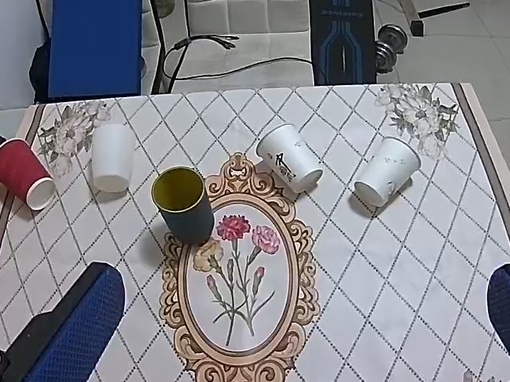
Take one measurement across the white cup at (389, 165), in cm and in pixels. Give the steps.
Physical size ≈ 12.0 cm
Edges: (360, 198), (409, 145)
Size in the image = √((409 - 360)² + (198 - 145)²) = 72 px
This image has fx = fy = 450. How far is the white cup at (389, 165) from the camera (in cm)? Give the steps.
Depth = focal length · physical size / size in the image = 450 · 12.0 / 72 = 75.0 cm
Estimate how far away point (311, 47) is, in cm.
166.1
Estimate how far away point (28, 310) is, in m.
0.58
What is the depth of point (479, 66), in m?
2.47
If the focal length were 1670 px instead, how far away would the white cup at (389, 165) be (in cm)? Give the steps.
Depth = focal length · physical size / size in the image = 1670 · 12.0 / 72 = 278.3 cm
